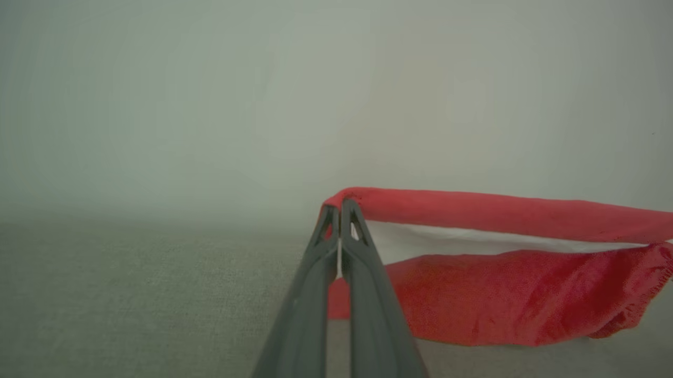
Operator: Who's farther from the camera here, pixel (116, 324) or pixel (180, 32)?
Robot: pixel (180, 32)
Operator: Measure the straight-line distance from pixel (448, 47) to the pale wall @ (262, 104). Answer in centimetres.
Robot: 20.9
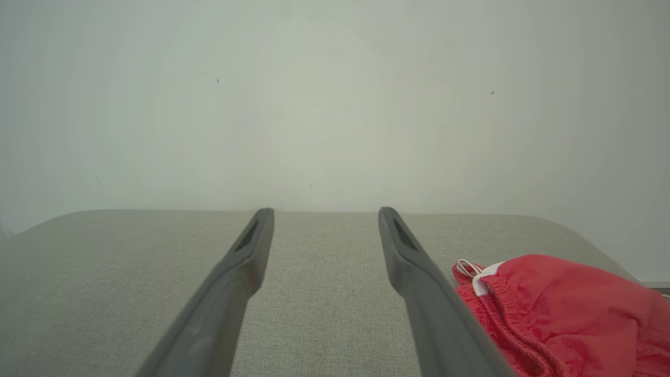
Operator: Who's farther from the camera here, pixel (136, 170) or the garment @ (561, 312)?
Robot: pixel (136, 170)
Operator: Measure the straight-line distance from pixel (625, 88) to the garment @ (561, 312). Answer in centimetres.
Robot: 54.7
